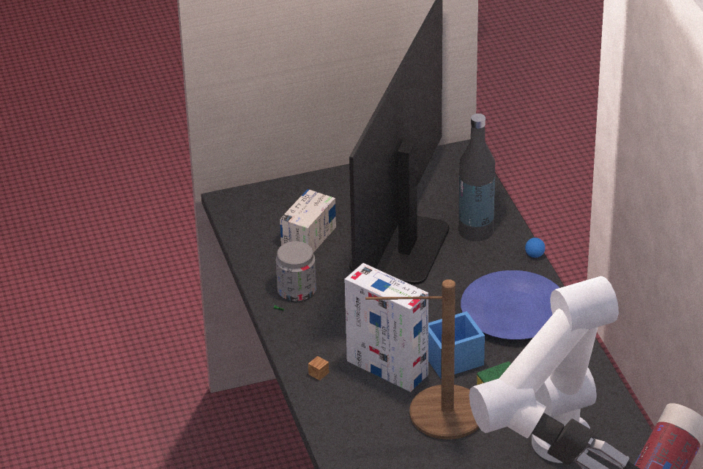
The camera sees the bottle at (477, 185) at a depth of 4.66 metres.
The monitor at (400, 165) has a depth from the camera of 4.57 metres.
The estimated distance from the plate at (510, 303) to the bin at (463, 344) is 0.24 metres.
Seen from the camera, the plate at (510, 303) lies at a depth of 4.59 metres.
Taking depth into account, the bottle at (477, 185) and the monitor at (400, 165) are 0.19 metres apart.
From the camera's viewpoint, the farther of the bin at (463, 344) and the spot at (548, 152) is the spot at (548, 152).
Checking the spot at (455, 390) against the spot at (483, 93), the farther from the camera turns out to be the spot at (483, 93).
